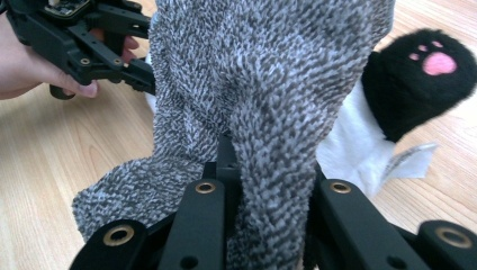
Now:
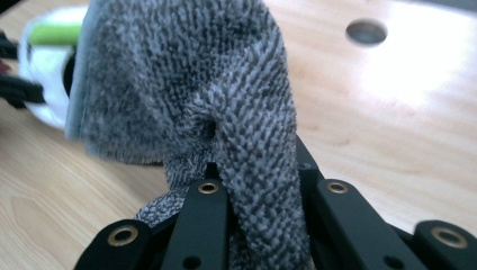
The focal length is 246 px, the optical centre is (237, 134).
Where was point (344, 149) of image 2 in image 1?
out of view
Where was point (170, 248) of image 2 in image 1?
on the gripper
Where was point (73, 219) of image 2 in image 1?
hidden
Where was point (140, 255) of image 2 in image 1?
on the gripper
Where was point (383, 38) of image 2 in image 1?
out of view
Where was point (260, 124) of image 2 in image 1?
moved
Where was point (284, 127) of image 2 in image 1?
moved
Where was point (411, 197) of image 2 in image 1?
out of view
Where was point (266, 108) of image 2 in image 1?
moved
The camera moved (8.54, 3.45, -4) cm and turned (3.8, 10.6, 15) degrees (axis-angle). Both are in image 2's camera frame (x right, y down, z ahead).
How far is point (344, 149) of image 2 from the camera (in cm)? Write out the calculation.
In image 1: out of view, so can't triangulate
Estimated depth ≈ 24.0 cm
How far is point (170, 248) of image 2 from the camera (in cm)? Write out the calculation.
In image 1: it moves with the camera, so can't triangulate
Estimated depth ≈ 5.2 cm
